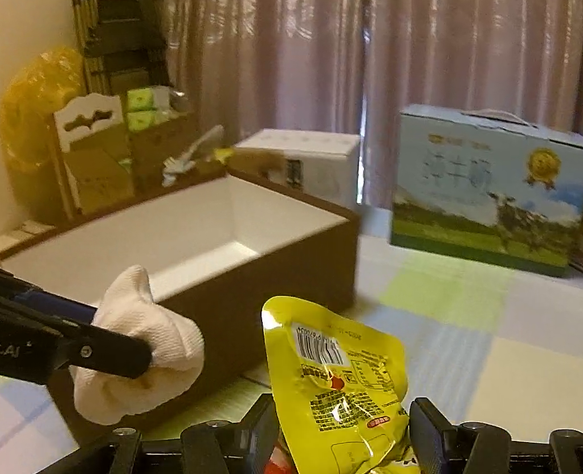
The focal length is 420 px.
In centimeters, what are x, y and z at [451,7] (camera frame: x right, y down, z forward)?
(49.7, -79.3, 121.0)

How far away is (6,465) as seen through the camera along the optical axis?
0.276 m

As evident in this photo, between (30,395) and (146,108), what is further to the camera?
(146,108)

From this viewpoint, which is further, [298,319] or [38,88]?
[38,88]

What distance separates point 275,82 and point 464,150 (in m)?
1.268

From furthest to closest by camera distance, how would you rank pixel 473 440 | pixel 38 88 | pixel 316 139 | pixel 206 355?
pixel 38 88
pixel 316 139
pixel 206 355
pixel 473 440

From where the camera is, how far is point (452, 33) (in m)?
1.252

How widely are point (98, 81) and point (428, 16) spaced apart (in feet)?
4.219

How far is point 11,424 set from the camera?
319 mm

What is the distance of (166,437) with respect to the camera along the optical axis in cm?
31.8

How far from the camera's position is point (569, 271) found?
0.532 meters

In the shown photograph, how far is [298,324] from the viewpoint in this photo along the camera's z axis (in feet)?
0.450

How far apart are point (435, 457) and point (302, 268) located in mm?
308

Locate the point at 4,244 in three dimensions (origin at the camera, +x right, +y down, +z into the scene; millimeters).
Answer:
(-1080, -20, 1341)

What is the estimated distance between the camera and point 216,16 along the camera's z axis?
1639mm

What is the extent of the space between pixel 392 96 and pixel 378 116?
9.1cm

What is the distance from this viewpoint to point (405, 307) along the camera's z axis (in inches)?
18.62

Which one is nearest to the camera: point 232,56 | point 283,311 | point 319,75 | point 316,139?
point 283,311

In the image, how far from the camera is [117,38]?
1.628 m

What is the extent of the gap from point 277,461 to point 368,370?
174 mm

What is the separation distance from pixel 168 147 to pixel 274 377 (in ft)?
4.227

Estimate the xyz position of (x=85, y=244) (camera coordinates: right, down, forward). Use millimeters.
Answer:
(-247, 1, 470)

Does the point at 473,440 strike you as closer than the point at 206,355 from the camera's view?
Yes
